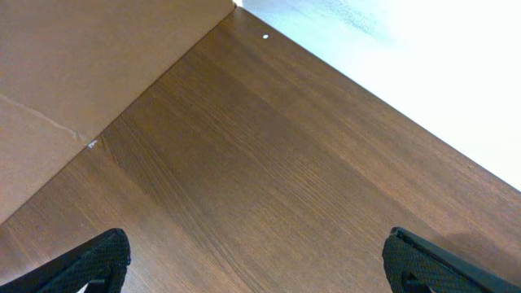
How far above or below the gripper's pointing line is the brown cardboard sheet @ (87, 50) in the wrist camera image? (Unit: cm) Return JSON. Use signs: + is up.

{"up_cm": 3.1}

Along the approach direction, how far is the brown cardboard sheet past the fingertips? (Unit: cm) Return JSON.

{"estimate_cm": 34.5}

